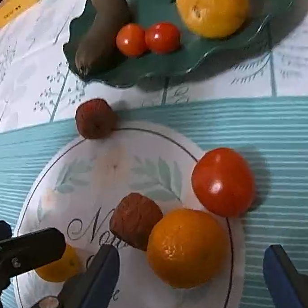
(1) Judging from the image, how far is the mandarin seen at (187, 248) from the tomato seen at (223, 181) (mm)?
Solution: Looks like 37 millimetres.
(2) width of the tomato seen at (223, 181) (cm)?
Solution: My estimate is 3.6 centimetres.
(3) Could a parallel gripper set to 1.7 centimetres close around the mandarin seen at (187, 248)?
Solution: No.
